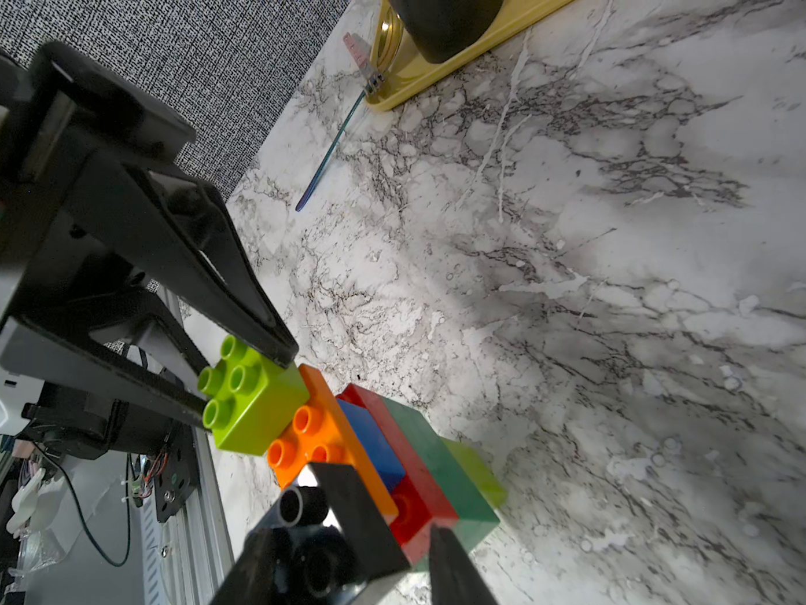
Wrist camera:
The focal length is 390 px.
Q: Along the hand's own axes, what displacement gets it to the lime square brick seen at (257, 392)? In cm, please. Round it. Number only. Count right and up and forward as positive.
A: (-3, 1, 5)
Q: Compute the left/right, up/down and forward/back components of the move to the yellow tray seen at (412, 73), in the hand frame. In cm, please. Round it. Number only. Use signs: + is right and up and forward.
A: (5, 13, 37)
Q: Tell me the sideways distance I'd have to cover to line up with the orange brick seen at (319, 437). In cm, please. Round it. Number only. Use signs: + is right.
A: -1
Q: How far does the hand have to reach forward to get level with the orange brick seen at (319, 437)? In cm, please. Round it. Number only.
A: 4
